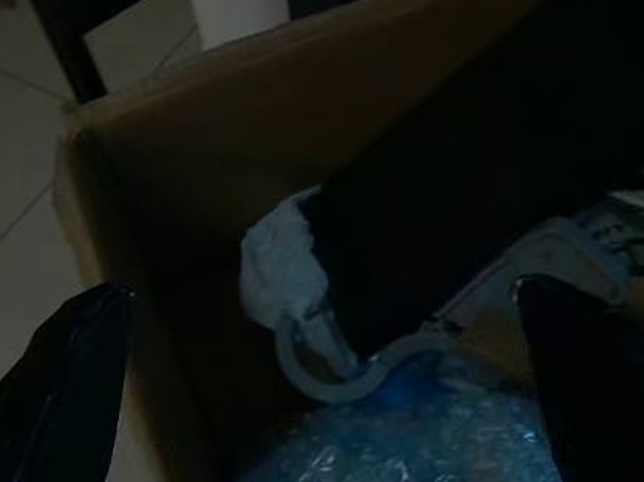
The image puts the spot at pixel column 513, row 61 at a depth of 372 mm.
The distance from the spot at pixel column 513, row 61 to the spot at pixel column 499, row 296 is 141 mm.
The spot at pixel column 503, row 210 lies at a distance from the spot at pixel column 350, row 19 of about 128 mm.
